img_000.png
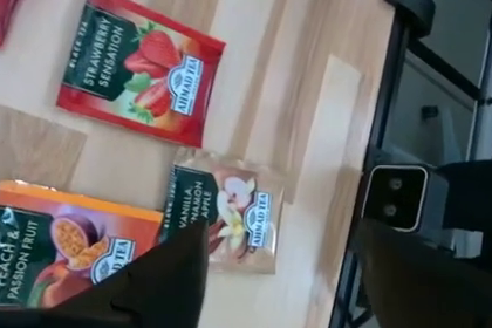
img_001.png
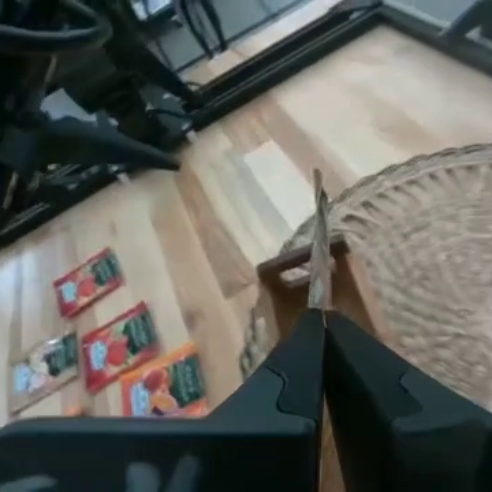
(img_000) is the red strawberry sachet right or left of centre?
left
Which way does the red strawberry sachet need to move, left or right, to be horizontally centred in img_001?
right
